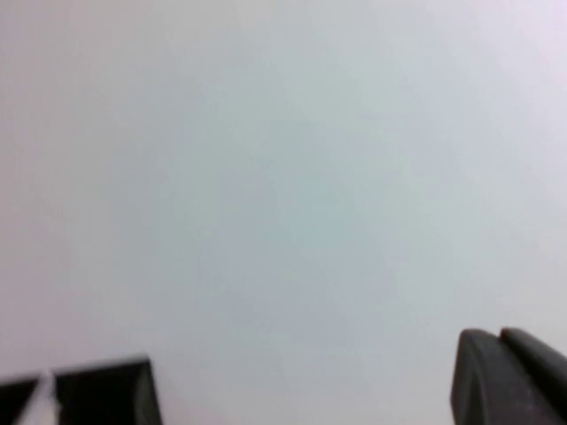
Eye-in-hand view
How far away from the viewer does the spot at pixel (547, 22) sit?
53.5 centimeters

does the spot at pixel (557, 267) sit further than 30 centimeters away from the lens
Yes

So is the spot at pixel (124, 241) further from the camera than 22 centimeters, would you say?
Yes

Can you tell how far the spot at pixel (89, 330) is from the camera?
54.7 centimeters

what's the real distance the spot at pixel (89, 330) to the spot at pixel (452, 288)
37.7 centimeters

